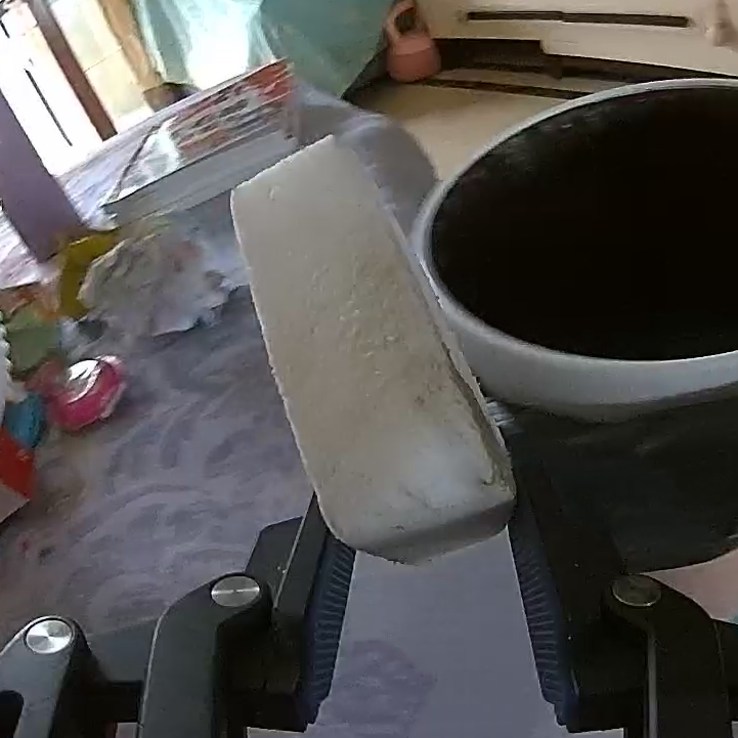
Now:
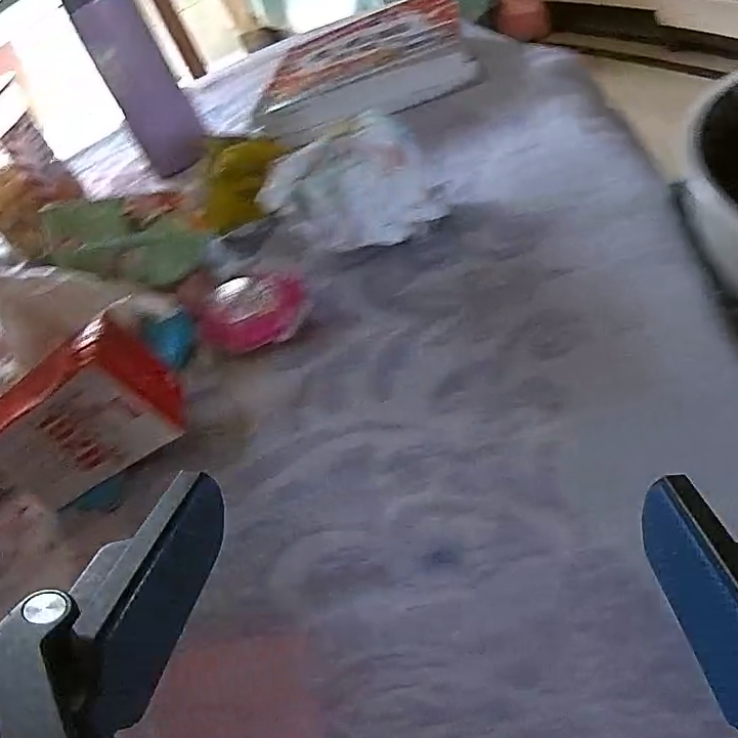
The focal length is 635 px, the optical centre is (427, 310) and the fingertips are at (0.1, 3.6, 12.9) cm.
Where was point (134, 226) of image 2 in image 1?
[0, 318]
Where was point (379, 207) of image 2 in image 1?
[171, 298]
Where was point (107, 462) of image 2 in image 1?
out of view
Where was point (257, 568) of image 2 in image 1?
[78, 605]
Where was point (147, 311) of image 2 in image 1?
[5, 396]
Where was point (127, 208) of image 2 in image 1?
out of view
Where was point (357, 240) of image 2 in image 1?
[155, 328]
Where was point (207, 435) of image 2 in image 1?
[54, 499]
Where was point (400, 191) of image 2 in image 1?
[189, 283]
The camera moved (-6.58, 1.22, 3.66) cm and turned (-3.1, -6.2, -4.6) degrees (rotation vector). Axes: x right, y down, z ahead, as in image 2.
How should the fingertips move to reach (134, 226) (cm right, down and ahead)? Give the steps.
Same point in image 1: (0, 318)
Lens distortion: too large to triangulate
Depth by eye: about 30.3 cm
Right of the camera: about -15.2 cm
Down from the camera: about -4.4 cm
From the fingertips = (right, down, depth) - fingertips = (-15.2, -4.4, 30.3) - (0.1, 3.6, 12.9) = (-15.3, -8.0, 17.4) cm
Between the fingers? no
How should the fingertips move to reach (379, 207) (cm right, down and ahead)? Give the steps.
Same point in image 1: (171, 298)
Lens distortion: too large to triangulate
Depth by eye: about 24.7 cm
Right of the camera = (x - centre x) * depth / focal length = (379 - 427) * 24.7 / 635 = -1.9 cm
Down from the camera = (y - centre y) * depth / focal length = (207 - 310) * 24.7 / 635 = -4.0 cm
From the fingertips = (right, down, depth) - fingertips = (-1.9, -4.0, 24.7) - (0.1, 3.6, 12.9) = (-2.0, -7.6, 11.8) cm
Between the fingers? no
